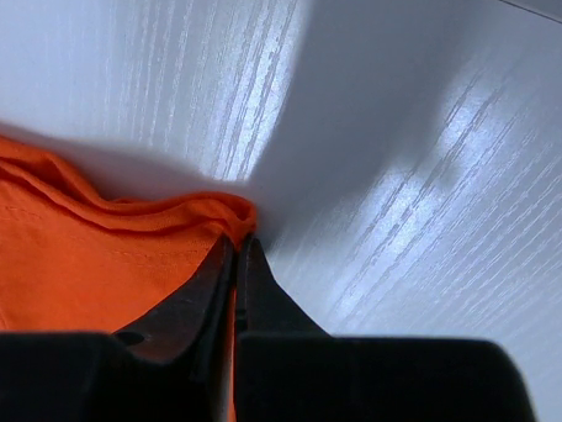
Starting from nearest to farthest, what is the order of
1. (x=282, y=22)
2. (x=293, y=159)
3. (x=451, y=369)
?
(x=451, y=369) → (x=282, y=22) → (x=293, y=159)

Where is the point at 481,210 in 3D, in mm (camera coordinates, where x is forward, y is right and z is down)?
(122, 49, 0)

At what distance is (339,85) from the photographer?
11.0 cm

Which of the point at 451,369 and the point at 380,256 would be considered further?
the point at 380,256

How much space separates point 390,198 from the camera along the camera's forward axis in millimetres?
126

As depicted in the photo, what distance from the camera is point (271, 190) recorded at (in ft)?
0.437

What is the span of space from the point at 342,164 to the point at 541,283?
62mm

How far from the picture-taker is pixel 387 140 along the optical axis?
0.116m

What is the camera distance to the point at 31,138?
142mm

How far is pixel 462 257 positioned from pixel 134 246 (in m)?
0.097

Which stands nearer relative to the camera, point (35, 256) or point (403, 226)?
point (403, 226)

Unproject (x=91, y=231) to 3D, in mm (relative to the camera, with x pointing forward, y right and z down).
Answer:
(153, -61, 7)

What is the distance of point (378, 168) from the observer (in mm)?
121

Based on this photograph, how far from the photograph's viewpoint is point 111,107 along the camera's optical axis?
0.420 feet

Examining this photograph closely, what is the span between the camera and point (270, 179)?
131mm

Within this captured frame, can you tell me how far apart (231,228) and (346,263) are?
3.5 centimetres

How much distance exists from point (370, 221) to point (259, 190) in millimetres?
31

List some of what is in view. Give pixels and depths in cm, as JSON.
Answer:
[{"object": "orange fabric", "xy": [37, 253], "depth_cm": 16.6}]
